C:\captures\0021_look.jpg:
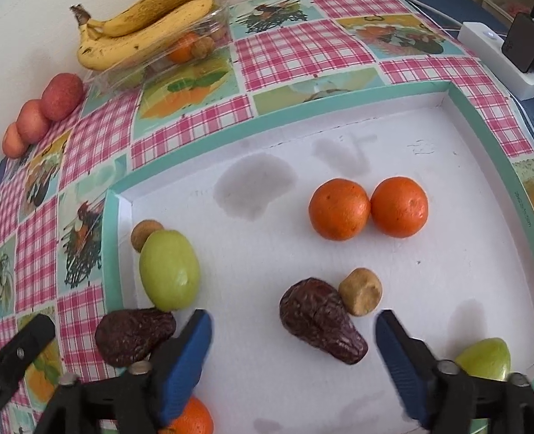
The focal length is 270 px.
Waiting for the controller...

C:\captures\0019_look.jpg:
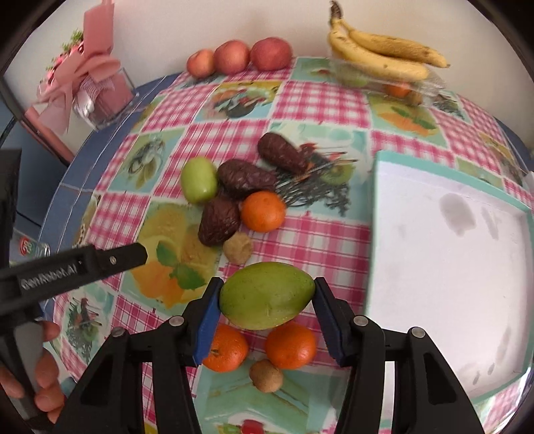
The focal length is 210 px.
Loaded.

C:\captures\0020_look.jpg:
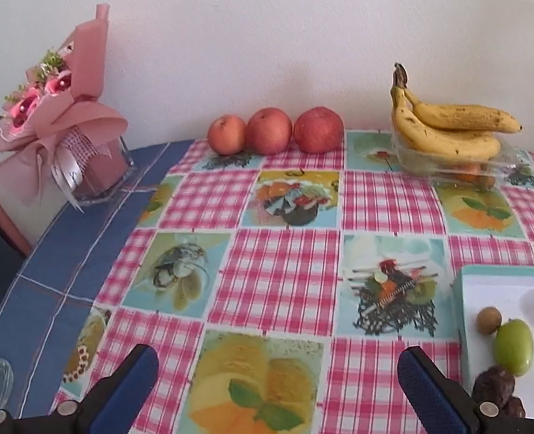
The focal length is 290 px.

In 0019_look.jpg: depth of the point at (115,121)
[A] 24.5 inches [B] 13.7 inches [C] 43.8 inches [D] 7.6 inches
[B]
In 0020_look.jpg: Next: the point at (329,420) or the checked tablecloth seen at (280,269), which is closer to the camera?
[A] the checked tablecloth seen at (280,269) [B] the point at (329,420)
[B]
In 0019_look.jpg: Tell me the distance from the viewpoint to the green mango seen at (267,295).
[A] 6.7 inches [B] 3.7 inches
[B]
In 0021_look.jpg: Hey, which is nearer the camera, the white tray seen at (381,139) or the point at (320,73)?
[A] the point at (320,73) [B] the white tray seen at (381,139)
[B]
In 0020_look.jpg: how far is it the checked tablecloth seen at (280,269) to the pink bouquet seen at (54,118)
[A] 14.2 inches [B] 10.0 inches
[A]
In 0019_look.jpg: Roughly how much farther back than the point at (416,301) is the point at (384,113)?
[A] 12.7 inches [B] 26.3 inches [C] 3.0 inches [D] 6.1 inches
[C]
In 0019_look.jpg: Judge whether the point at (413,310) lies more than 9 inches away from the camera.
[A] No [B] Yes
[A]
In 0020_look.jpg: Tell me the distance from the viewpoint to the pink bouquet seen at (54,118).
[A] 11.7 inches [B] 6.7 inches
[A]
